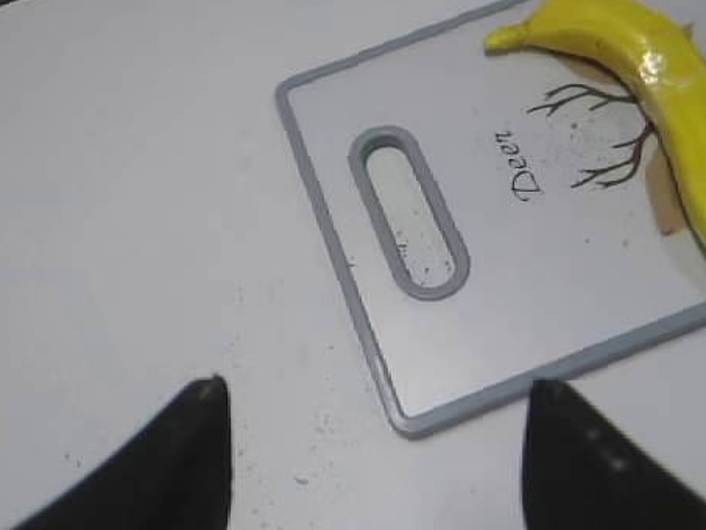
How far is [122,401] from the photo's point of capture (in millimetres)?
394

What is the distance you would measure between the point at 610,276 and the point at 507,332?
0.058m

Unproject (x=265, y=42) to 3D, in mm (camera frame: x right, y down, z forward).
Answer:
(-56, -141, 483)

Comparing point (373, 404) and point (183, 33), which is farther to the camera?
point (183, 33)

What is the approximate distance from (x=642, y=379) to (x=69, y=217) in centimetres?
32.3

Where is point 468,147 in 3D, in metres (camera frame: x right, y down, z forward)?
(0.064, -0.065, 0.419)

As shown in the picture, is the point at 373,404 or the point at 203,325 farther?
the point at 203,325

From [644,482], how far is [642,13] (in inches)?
14.57

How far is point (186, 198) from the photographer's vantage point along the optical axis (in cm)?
44.1

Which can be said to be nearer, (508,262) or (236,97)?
(508,262)

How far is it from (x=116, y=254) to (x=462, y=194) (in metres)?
0.196

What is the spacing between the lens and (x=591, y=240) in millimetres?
384

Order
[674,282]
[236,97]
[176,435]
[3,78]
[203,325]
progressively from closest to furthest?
[176,435]
[674,282]
[203,325]
[236,97]
[3,78]

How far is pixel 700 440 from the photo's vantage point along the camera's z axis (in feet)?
1.126

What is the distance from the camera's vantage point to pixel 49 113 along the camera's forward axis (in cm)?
48.4

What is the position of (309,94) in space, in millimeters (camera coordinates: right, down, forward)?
(-26, -102, 453)

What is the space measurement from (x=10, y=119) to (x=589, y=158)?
1.163 ft

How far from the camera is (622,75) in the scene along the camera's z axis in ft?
1.333

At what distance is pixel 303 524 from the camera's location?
35.5cm

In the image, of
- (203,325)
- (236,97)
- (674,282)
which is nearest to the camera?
(674,282)

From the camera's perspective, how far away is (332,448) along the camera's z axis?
36.8 centimetres

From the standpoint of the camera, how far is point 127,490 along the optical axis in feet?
0.281

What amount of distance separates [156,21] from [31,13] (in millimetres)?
93
